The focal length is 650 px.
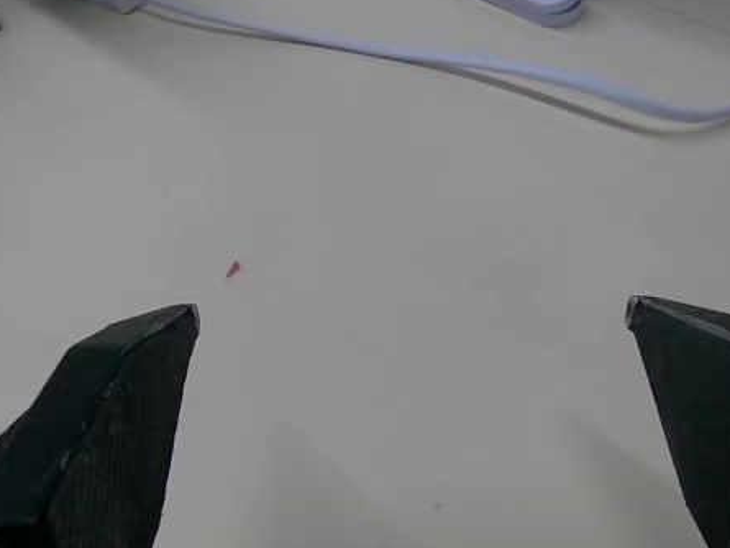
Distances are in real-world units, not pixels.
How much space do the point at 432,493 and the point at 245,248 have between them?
0.10m

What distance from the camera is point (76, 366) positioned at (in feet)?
0.23

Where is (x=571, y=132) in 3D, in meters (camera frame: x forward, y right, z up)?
(0.233, 0.074, 0.051)

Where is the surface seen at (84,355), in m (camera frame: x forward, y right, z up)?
(0.074, -0.032, -0.009)

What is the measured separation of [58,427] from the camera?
2.47 inches

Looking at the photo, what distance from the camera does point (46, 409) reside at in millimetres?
65

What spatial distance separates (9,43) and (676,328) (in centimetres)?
30.7

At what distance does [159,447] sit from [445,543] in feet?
0.23

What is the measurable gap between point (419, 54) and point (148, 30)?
0.12 metres

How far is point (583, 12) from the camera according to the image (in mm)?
287

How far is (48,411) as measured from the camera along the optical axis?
0.212 feet

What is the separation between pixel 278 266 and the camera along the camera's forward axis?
198 millimetres

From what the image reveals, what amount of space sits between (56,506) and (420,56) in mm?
239

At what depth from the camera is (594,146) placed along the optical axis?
0.23 metres

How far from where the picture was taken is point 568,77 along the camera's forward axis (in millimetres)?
248

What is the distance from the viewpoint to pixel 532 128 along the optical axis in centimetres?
23.6

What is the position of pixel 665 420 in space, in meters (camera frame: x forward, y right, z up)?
(0.093, 0.043, -0.021)

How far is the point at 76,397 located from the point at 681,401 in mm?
76
